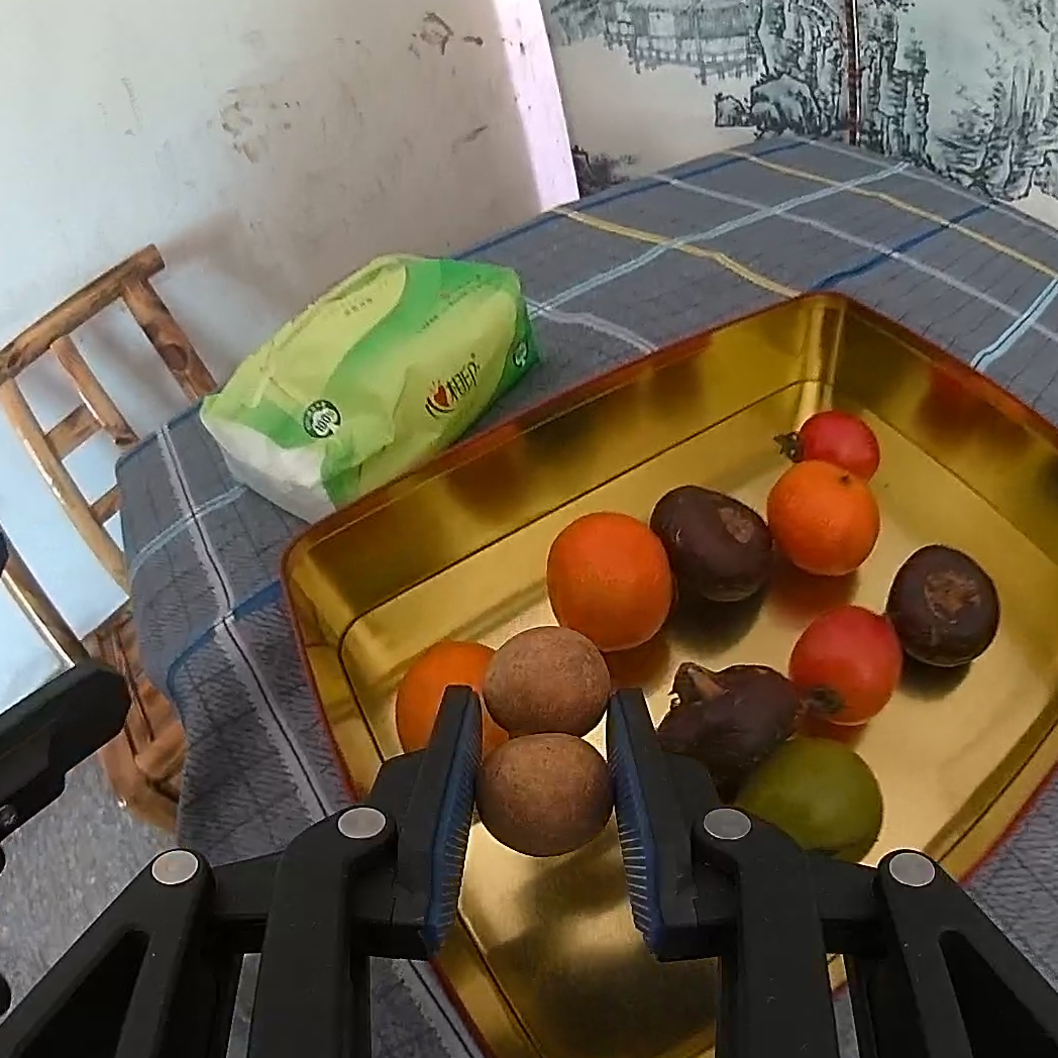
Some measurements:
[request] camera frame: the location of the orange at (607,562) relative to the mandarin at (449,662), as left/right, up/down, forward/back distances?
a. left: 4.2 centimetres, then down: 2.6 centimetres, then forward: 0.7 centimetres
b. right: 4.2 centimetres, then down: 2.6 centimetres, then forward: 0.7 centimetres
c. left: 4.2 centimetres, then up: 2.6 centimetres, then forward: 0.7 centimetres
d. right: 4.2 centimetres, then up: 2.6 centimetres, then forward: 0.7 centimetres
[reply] d. right: 4.2 centimetres, then up: 2.6 centimetres, then forward: 0.7 centimetres
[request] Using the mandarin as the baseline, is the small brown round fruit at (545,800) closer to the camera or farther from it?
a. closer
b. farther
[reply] a. closer
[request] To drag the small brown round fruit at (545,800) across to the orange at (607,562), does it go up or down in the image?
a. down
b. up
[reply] b. up
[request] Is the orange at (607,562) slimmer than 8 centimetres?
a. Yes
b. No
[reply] a. Yes
